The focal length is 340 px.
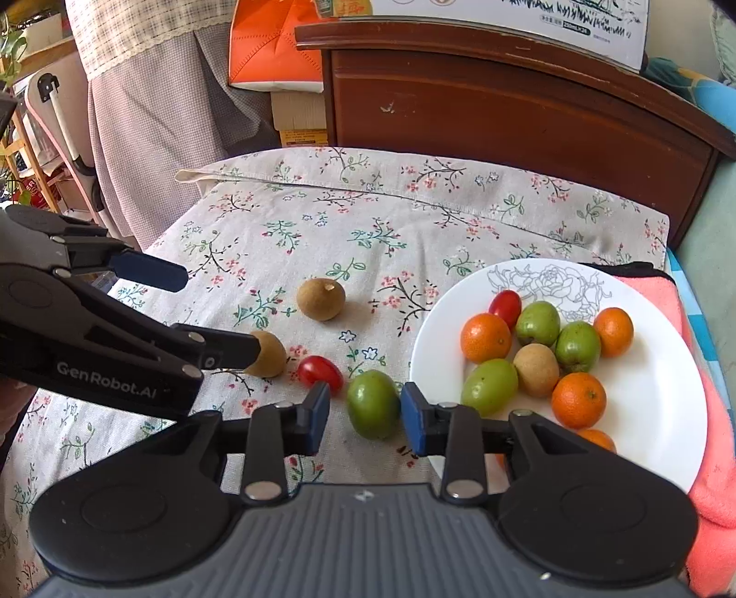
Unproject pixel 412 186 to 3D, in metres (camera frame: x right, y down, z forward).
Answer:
(0.049, -0.121, 0.321)

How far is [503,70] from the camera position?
0.239 metres

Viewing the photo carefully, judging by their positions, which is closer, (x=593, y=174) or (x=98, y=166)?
(x=593, y=174)

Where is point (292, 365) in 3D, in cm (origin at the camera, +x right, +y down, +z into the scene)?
(-4.2, 3.3, 20.2)

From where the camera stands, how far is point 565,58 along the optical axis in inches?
7.78

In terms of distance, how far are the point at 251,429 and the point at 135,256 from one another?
153 millimetres

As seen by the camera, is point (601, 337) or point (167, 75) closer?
point (601, 337)

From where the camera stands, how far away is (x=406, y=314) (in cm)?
22.4

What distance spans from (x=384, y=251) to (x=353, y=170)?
11.7 cm

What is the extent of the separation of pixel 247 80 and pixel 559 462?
54.2cm

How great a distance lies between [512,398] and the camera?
0.513ft

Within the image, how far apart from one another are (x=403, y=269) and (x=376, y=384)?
111 millimetres

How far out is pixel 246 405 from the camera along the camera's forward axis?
18.4 cm

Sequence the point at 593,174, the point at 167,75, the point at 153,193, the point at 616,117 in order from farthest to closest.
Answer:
the point at 153,193 > the point at 167,75 > the point at 593,174 > the point at 616,117

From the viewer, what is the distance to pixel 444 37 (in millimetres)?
225

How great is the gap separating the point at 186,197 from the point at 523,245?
20.82 inches

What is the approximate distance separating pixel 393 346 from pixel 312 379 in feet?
0.181

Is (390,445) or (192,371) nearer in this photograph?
(192,371)

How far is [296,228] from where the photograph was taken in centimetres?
29.3

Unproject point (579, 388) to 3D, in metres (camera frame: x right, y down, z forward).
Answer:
(0.110, 0.040, 0.145)

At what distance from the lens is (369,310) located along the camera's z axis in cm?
22.9

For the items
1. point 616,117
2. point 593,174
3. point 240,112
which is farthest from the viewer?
point 240,112

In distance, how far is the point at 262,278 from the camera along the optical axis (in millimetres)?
255
